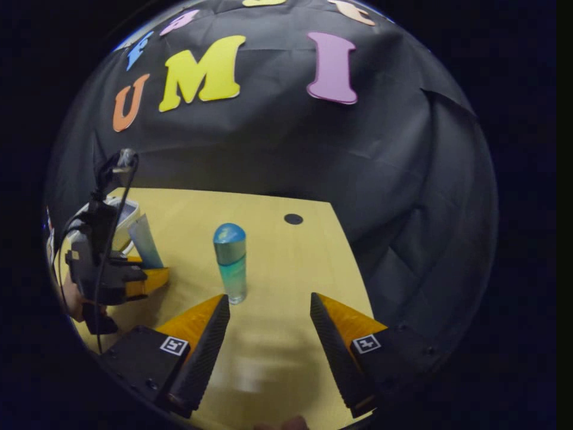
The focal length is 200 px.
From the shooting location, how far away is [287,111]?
21.40 inches

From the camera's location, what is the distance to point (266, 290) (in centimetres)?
33.8

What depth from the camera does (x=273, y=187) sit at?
28.02 inches

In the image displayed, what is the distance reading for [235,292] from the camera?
0.273 m

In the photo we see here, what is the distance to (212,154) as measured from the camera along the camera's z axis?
25.52 inches

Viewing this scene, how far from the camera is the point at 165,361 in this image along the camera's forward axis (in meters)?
0.045

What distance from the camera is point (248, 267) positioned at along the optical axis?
0.387 meters

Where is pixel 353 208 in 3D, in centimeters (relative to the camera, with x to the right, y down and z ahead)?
(26.9, -3.4, 76.3)

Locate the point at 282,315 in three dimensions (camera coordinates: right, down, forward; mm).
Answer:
(-2, 190, 290)

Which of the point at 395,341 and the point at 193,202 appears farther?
the point at 193,202

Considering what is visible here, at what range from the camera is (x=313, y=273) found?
387 millimetres

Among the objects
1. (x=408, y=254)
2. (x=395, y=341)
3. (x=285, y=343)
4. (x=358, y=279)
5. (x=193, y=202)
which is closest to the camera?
(x=395, y=341)

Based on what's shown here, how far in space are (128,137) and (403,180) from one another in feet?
4.130

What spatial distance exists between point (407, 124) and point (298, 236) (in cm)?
65.9

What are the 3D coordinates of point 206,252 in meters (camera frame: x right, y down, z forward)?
(-0.182, 0.095, 0.416)

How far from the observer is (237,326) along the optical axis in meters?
0.259

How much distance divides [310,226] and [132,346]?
1.727 feet

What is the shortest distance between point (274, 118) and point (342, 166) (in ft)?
0.965

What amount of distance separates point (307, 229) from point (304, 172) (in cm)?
25.5

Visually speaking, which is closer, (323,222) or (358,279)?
(358,279)

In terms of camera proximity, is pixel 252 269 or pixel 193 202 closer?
pixel 252 269

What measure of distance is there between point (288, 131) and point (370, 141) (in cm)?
29.2

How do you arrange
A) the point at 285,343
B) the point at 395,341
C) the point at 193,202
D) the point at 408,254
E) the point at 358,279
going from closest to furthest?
the point at 395,341
the point at 285,343
the point at 358,279
the point at 193,202
the point at 408,254
